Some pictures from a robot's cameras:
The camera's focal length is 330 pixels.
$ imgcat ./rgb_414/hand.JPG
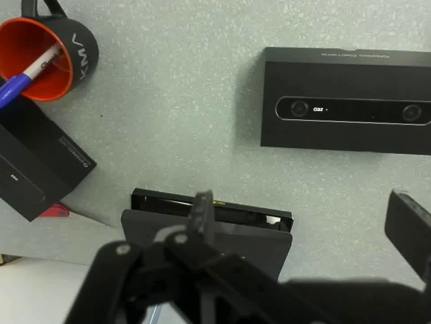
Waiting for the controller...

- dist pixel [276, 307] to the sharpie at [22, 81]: 15.8 inches
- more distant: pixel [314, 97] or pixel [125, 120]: pixel [125, 120]
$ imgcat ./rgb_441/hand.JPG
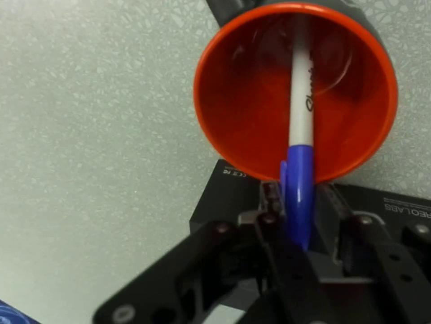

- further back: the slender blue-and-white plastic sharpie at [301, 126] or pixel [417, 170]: pixel [417, 170]
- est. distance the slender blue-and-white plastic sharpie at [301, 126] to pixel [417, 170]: 5.2 inches
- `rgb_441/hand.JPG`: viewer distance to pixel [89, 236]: 17.1 inches
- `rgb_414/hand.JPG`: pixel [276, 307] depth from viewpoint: 3.0 inches
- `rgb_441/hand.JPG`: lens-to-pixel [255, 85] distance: 7.7 inches
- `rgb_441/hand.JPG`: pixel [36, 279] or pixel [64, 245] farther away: pixel [36, 279]
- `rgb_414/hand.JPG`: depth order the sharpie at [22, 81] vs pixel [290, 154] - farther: pixel [290, 154]
